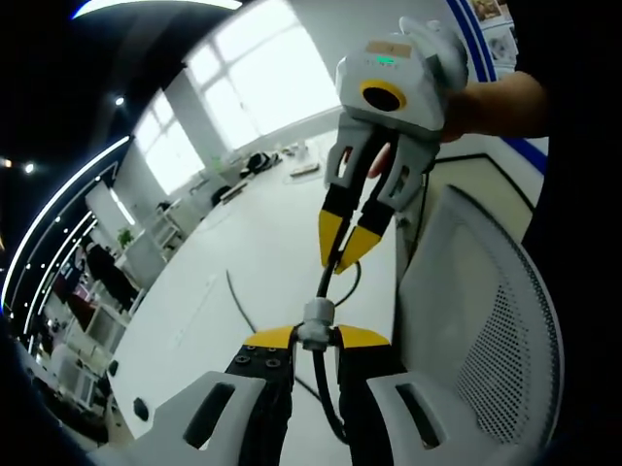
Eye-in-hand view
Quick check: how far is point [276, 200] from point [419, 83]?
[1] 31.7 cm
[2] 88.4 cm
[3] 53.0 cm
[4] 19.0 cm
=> [2]
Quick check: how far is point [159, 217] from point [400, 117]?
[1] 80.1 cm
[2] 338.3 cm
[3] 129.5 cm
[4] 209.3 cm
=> [2]
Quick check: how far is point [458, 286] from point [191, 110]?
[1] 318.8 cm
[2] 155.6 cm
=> [1]
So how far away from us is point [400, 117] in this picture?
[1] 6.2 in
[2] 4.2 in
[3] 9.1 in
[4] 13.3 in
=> [2]
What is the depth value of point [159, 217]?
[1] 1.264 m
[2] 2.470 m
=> [2]
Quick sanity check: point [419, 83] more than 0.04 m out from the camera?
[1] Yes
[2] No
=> [1]
